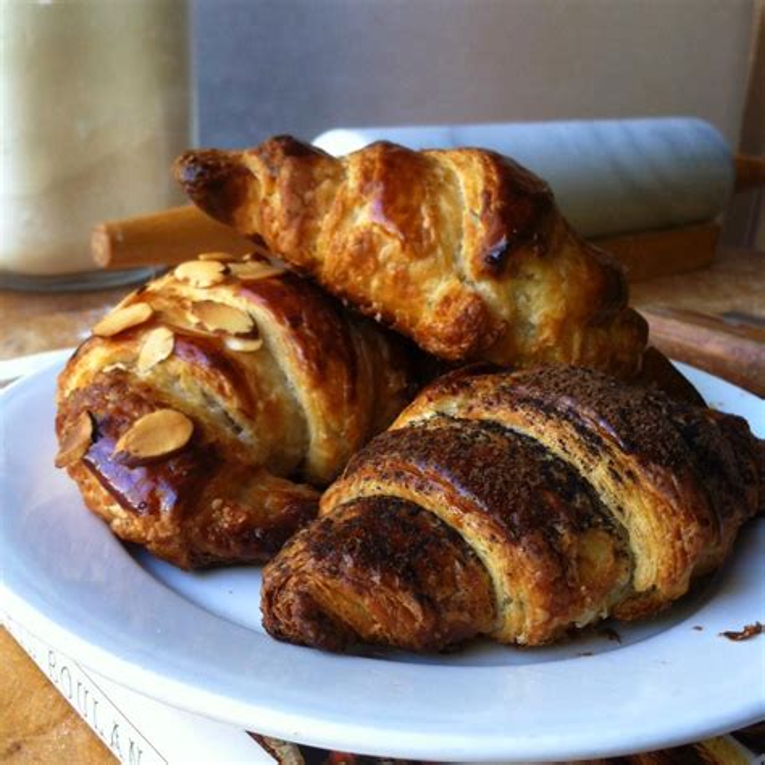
Prompt: How long is the sliced almond at 154,438 in actual size? Answer in centimeters. Round it. Leave out the unit.
Response: 2

Prompt: Which is further into the scene, the croissant at 518,517 or the wooden handle at 163,239?
Response: wooden handle

Prompt: What's the biggest dimension of the croissant at 518,517? Answer in centimeters. Round it. Leave out the unit.
Response: 13

Prompt: Can you estimate how wide the croissant at 518,517 actually is? Answer in centimeters. Round it. Leave out the unit.
Response: 7

